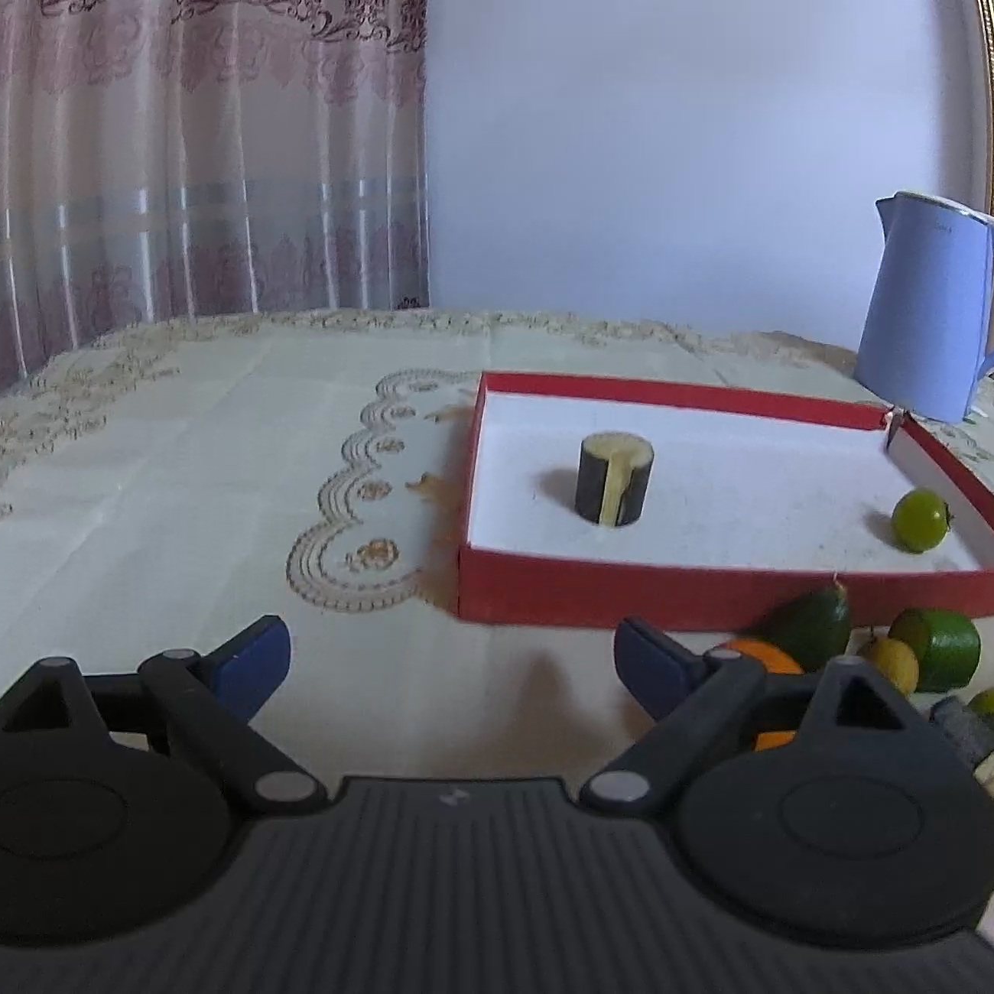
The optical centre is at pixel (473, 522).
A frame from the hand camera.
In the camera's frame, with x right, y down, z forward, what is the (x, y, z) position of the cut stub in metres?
0.072, -0.002, 0.248
